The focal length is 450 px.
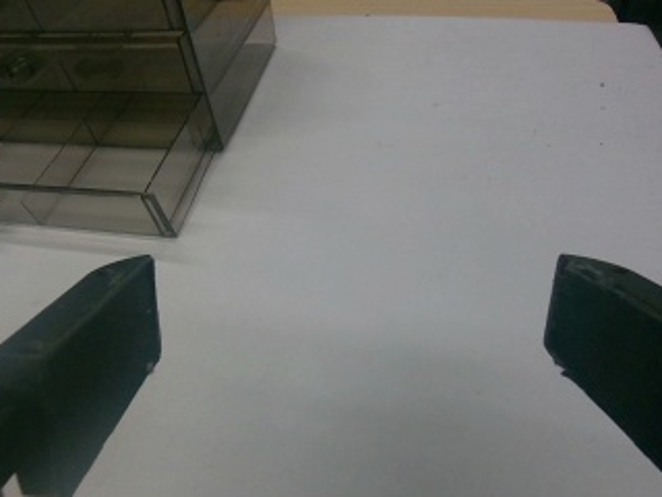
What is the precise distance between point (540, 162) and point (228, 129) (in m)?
0.176

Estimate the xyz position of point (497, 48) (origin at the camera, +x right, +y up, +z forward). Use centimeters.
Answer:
(11.9, 14.3, 32.6)

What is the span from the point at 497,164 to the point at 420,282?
0.091m

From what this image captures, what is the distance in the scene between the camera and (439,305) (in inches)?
7.33

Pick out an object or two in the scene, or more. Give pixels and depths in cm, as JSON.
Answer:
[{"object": "drawer box", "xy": [67, 94], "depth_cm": 24.4}]

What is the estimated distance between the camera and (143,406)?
16.3cm

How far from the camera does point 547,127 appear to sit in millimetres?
262

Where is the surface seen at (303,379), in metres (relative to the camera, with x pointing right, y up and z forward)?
(-0.011, -0.049, 0.168)

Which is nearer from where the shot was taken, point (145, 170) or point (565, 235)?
point (565, 235)

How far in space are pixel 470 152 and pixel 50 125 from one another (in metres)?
0.249

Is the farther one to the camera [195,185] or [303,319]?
[195,185]

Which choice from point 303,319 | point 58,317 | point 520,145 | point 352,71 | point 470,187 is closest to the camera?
point 58,317

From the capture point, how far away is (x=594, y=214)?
0.215 metres

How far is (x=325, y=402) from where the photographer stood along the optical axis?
162 mm

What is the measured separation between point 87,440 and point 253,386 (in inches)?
4.03

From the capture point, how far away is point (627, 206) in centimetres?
21.7

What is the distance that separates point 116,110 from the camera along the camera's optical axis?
249mm

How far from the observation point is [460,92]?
11.50 inches
